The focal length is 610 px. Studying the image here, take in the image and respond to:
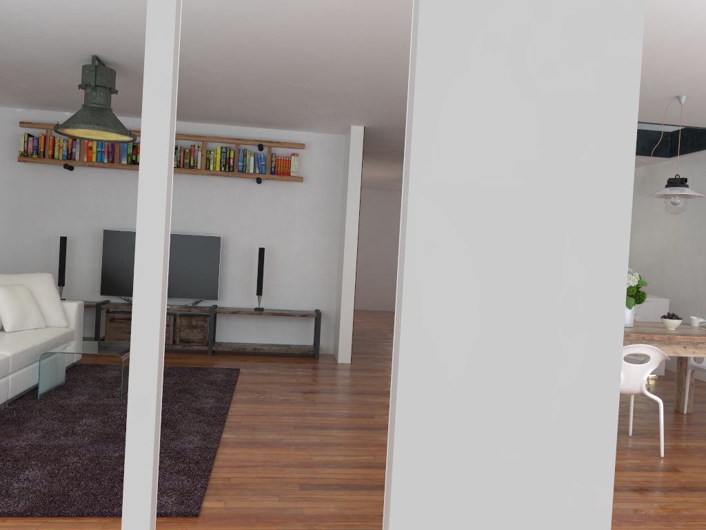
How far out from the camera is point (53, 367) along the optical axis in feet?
15.0

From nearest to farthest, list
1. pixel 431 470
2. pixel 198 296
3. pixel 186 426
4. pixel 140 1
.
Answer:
pixel 431 470, pixel 140 1, pixel 186 426, pixel 198 296

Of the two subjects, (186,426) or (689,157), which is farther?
(689,157)

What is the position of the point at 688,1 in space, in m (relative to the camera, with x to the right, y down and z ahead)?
(1.66, -1.30, 3.02)

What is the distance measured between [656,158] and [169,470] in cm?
664

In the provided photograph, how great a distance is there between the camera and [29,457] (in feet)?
10.4

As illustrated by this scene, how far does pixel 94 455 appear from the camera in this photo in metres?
3.25

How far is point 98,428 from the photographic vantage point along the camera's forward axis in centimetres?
371

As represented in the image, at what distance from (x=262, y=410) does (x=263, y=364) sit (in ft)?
5.71

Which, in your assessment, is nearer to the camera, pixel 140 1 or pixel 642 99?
pixel 140 1

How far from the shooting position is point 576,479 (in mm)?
2119

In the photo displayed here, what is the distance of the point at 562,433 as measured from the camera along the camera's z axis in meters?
2.11

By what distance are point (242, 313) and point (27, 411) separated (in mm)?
2751

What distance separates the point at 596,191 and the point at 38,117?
6257mm

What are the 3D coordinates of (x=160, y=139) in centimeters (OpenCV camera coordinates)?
(-60, -39, 191)

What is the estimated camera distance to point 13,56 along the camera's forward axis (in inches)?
182

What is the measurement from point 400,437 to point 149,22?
155 centimetres

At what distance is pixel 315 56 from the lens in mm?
4213

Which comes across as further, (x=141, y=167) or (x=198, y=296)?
(x=198, y=296)

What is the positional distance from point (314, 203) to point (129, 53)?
294 centimetres

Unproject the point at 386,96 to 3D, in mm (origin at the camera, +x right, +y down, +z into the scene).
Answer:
(283, -1421, 5176)

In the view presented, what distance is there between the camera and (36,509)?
8.46 ft

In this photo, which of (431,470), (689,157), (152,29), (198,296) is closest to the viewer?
(152,29)
